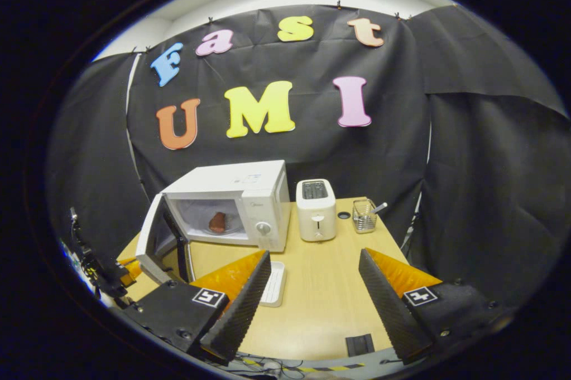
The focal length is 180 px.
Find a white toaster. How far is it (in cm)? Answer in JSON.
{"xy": [314, 191], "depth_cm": 60.1}
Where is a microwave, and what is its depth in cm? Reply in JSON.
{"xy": [225, 205], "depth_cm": 70.6}
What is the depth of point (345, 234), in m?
0.582
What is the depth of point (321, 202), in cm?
52.4
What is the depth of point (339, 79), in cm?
73.1
